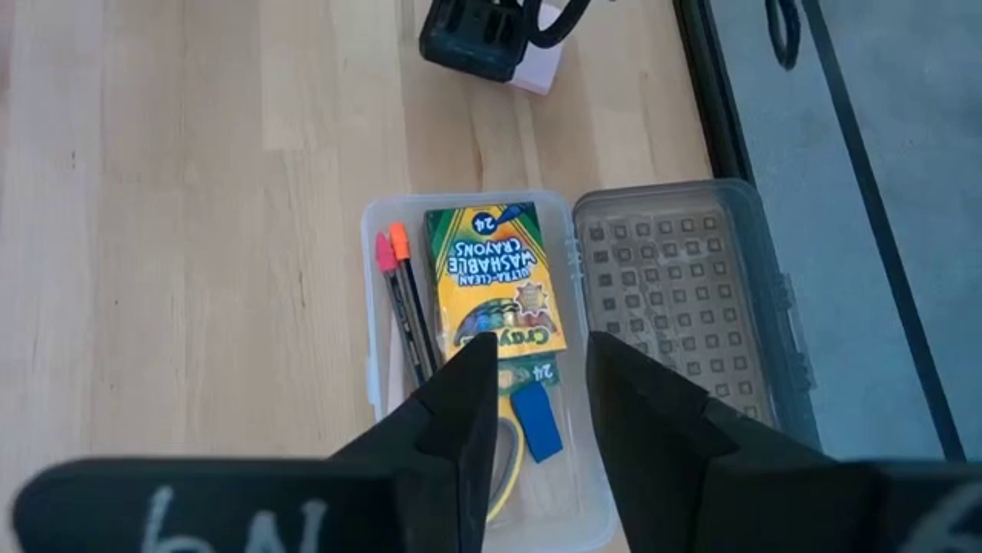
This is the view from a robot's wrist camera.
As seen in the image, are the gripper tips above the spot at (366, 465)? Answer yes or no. Yes.
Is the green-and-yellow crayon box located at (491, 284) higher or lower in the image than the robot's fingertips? Higher.
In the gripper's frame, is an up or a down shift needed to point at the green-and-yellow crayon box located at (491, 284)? down
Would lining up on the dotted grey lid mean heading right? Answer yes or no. Yes.
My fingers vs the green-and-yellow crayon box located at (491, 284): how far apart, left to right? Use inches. left by 0.4
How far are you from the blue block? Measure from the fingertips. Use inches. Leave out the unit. 8.3
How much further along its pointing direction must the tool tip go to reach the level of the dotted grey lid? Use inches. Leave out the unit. 9.1
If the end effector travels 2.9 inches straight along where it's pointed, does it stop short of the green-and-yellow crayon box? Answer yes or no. Yes.
